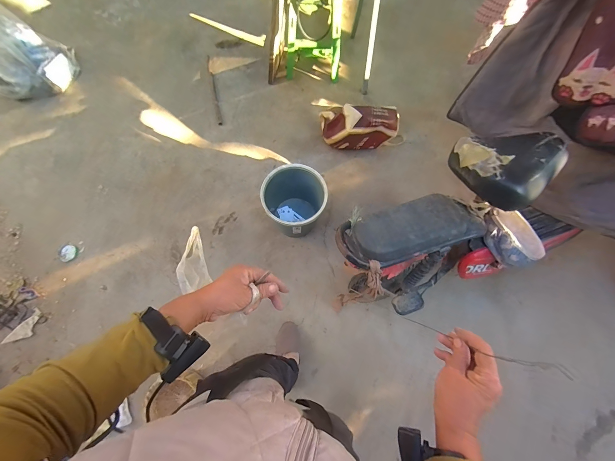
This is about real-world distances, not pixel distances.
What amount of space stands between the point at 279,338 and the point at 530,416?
3.680ft

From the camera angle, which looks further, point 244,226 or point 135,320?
point 244,226

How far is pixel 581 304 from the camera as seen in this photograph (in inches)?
52.52

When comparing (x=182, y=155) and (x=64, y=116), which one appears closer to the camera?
(x=182, y=155)

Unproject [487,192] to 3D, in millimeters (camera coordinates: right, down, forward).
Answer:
(427, -91, 646)

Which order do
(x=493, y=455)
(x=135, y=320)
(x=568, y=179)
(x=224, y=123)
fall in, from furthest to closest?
(x=224, y=123) → (x=493, y=455) → (x=568, y=179) → (x=135, y=320)

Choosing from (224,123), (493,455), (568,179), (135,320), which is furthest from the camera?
(224,123)

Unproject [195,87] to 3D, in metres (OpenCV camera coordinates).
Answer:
(-0.671, -0.857, 1.630)

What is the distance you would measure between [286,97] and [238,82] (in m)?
0.32

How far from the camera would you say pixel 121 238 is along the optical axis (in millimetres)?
1337

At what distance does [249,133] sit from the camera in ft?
5.03

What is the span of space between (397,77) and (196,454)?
202.8cm

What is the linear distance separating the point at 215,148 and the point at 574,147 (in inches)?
61.82

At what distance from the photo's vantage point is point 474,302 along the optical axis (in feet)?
4.20

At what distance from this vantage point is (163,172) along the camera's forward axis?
145.0cm

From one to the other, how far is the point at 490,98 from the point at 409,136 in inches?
19.98

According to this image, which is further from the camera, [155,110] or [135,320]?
[155,110]

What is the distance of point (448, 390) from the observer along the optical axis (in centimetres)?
34.9

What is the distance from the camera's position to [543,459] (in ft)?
3.60

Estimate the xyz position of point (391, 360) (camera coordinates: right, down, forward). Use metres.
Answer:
(0.358, 0.552, 1.153)

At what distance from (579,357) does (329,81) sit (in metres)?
1.86

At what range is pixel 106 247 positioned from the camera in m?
1.31

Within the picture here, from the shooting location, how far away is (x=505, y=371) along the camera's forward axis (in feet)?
3.95
